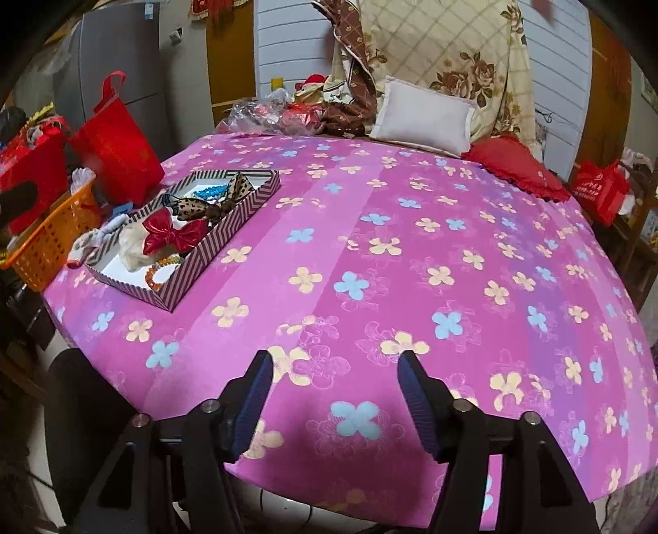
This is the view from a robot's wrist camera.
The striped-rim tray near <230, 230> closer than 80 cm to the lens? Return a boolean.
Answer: True
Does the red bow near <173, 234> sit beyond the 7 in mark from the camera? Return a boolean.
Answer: True
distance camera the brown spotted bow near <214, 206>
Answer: 37 cm.
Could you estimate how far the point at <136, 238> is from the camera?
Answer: 31 cm.
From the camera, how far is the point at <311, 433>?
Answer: 18 cm.
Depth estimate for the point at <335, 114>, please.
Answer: 85 cm.
